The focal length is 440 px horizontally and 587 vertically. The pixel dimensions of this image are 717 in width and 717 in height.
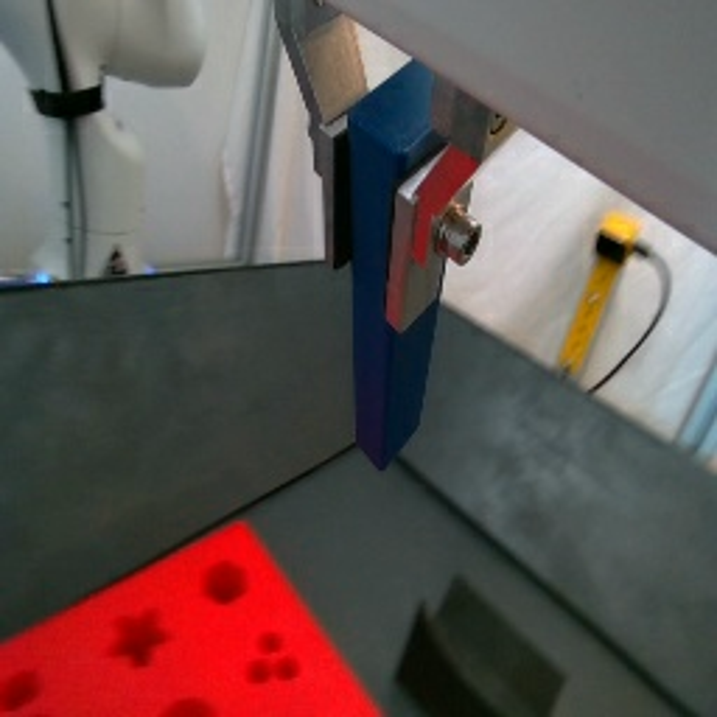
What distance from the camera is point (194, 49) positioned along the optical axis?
0.559 metres

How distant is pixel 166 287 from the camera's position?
18.61 inches

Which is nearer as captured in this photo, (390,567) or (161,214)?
(390,567)

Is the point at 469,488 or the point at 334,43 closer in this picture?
the point at 334,43

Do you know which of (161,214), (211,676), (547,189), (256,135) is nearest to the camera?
(211,676)

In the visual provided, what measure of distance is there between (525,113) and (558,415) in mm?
592

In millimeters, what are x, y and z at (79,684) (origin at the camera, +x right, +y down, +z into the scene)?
(-174, 156, 280)

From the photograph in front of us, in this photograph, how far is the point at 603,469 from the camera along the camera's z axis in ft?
1.836

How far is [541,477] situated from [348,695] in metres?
0.367

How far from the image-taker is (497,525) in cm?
56.9

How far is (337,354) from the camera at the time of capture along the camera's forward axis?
0.644 meters

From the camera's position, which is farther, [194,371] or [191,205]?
[191,205]

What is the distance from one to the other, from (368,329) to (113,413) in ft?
1.105

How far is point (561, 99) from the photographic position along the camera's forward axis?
2.70 inches

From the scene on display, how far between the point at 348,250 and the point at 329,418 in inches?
18.54

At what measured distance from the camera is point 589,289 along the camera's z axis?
2.069ft

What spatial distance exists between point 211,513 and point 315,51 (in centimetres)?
41.5

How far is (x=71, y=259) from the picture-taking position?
1.851ft

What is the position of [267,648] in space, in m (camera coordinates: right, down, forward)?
(-0.064, 0.167, 0.339)

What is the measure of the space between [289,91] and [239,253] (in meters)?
0.319

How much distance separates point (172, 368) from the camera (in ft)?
1.507

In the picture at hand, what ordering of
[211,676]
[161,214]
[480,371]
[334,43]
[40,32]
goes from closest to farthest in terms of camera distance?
1. [334,43]
2. [211,676]
3. [40,32]
4. [480,371]
5. [161,214]

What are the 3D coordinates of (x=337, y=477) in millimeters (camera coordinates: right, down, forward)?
(-17, 116, 584)
